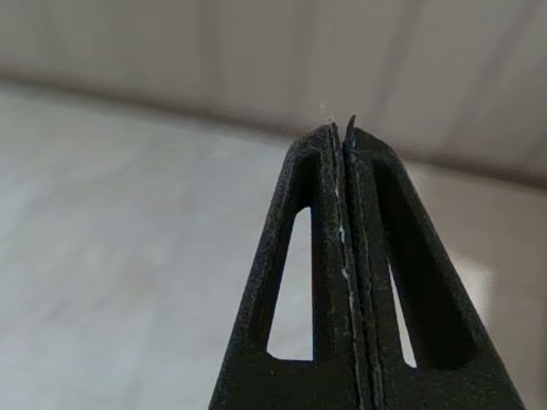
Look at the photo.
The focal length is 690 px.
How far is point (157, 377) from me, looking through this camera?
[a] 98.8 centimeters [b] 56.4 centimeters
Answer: a
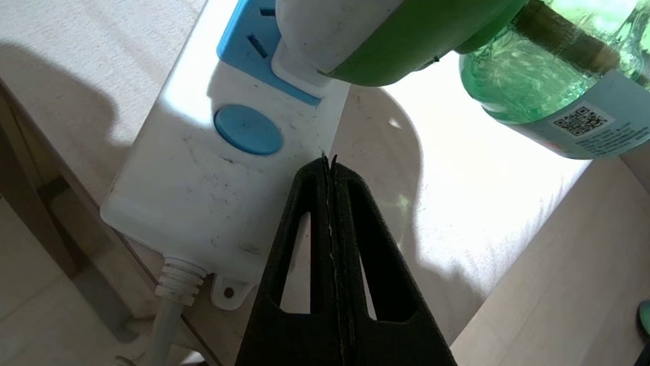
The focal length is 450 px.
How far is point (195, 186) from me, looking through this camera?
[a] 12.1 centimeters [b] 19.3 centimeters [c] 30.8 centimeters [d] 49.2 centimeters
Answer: a
